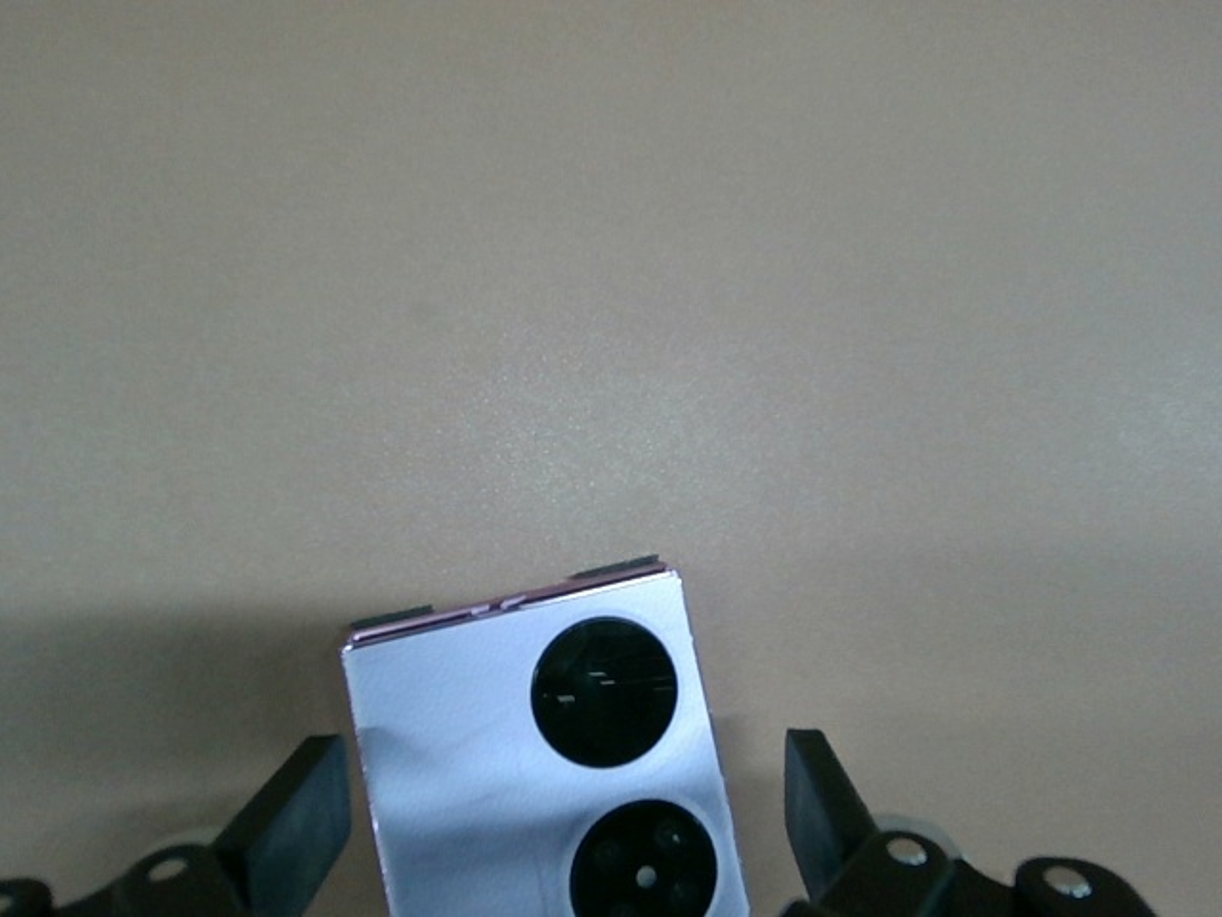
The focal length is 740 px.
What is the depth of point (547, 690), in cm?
15.4
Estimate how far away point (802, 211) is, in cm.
20.2
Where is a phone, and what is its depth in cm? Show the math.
Pixel: (545, 782)
Opposite edges: (370, 798), (711, 733)
Apparent size = √((711 − 370)² + (798 − 733)²) = 347 px
Actual size ≈ 7.1 cm
Depth = focal length × actual size / apparent size = 740 × 7.1 / 347 = 15.1 cm
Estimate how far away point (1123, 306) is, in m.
0.222
